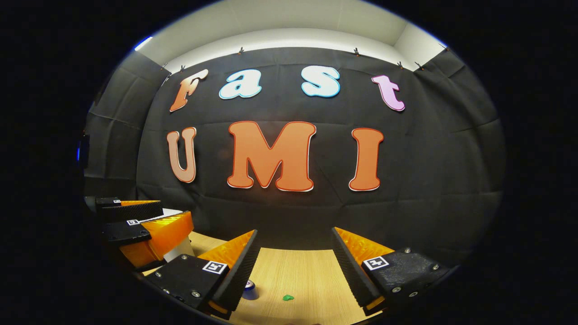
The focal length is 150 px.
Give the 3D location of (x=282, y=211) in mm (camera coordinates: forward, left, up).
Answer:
(611, 37, -228)

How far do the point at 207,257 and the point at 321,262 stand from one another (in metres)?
0.679

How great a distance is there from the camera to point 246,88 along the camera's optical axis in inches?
24.56

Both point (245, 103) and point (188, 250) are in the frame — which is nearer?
point (188, 250)

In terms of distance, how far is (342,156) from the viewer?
1.928 feet

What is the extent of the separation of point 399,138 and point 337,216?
0.557 metres

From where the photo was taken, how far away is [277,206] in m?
0.608

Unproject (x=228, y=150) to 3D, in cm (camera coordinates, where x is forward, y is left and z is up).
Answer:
(60.2, 27.9, 8.4)

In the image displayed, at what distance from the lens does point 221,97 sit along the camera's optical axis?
62.2cm

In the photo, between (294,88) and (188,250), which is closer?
(188,250)

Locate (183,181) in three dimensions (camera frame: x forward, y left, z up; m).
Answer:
(0.616, 0.572, -0.091)

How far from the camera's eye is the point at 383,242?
0.618 metres

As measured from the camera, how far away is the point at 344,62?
0.593 meters

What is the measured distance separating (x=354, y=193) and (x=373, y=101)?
0.537 meters

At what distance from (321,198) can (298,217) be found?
0.143 metres

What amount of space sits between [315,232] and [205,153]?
0.680 metres

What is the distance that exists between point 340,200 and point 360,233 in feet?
0.885

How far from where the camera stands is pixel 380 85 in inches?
22.84

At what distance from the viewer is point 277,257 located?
578 mm

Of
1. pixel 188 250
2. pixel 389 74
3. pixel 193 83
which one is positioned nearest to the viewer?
pixel 188 250

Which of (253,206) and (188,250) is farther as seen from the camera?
(253,206)

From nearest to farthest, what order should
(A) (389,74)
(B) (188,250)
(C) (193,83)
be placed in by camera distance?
(B) (188,250)
(A) (389,74)
(C) (193,83)

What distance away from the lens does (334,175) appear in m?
0.592
